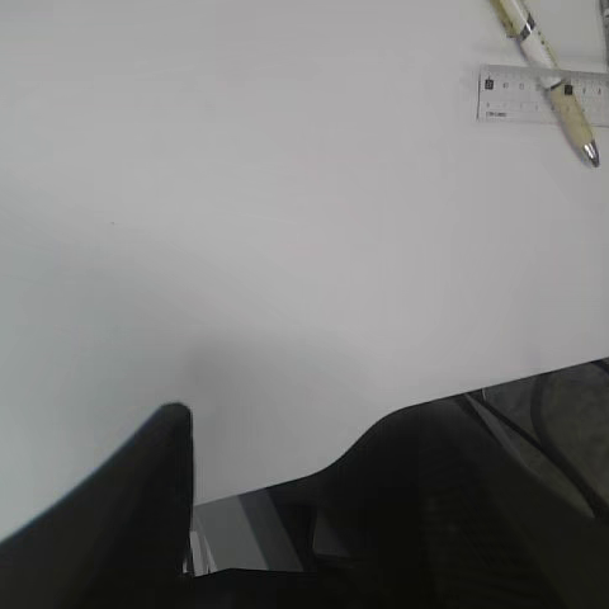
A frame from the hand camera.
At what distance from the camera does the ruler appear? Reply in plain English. I'd say 14.1 in.
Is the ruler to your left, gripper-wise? No
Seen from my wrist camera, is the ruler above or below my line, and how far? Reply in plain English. You need 1.7 in up.
